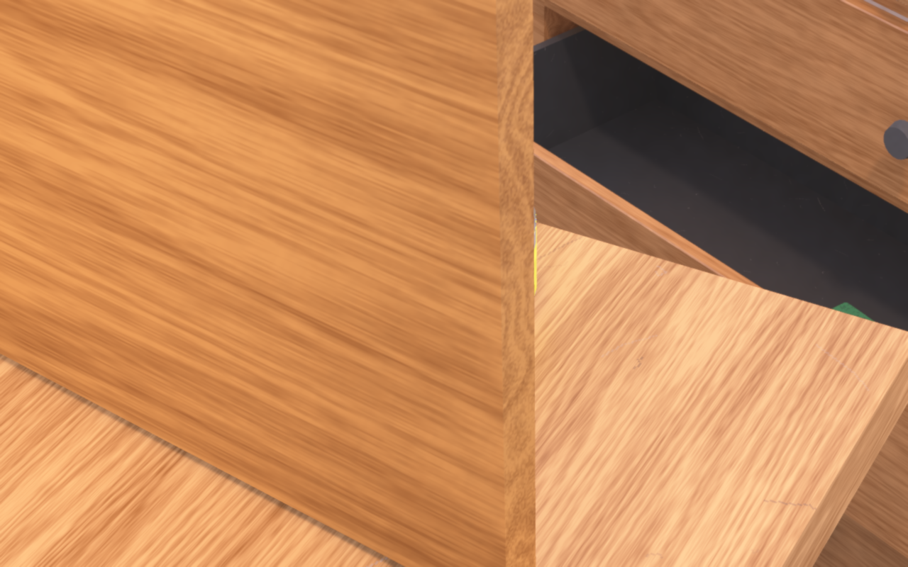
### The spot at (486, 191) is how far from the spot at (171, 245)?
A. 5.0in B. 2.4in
A

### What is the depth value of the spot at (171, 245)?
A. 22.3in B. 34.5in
A

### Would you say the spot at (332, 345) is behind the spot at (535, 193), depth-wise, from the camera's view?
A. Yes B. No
B

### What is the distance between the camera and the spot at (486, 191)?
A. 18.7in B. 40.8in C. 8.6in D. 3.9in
A

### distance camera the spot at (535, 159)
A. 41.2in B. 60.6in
B

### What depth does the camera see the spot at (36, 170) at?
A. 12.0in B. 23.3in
B

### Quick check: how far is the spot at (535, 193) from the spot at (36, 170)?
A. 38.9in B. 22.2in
A

